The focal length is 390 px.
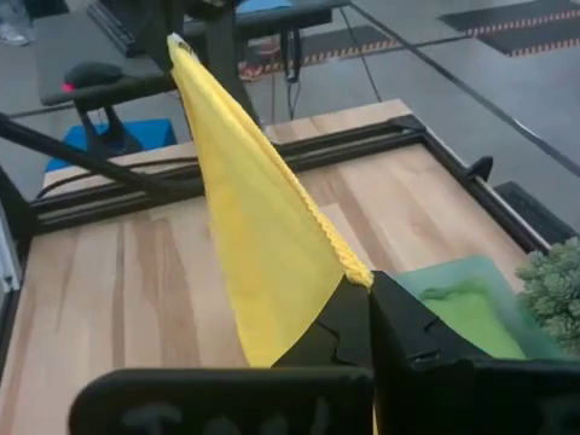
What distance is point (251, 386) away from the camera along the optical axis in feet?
0.116

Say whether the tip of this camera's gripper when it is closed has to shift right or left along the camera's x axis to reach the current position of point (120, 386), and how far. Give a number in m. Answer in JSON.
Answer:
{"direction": "left", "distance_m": 0.034}

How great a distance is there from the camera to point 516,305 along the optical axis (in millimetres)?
460

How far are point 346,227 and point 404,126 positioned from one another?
0.303m

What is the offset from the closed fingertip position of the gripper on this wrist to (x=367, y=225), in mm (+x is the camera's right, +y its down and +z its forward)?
(109, -6, 525)

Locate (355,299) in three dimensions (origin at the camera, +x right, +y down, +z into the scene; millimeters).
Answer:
(15, 18, 85)

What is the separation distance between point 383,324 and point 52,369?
550mm

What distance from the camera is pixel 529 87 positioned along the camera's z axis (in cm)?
264.3

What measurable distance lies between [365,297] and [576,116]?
2.982 meters

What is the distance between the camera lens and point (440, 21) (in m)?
3.607

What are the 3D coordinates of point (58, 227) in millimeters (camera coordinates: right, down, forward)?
(-381, 17, 676)

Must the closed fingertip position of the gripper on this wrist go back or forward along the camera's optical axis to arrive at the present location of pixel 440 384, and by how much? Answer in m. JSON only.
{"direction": "back", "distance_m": 0.058}

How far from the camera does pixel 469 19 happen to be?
11.784 ft

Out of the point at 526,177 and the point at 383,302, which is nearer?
the point at 383,302

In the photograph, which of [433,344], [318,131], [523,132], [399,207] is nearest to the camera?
[433,344]

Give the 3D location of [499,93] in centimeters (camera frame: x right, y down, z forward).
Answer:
(146.1, -86.4, 261.6)

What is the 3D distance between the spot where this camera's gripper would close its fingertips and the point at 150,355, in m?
0.465

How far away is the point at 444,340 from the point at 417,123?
80.7 cm

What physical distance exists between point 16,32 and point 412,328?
480.0 centimetres

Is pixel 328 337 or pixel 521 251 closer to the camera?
pixel 328 337

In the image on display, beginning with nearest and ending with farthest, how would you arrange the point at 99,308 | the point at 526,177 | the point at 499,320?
the point at 499,320
the point at 99,308
the point at 526,177

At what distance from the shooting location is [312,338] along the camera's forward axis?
0.067 meters

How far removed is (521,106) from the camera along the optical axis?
247.3 cm

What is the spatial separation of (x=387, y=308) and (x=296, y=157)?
0.689m

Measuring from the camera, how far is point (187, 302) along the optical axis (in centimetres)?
55.4

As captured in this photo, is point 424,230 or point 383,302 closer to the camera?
point 383,302

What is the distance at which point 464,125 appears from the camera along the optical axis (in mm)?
2395
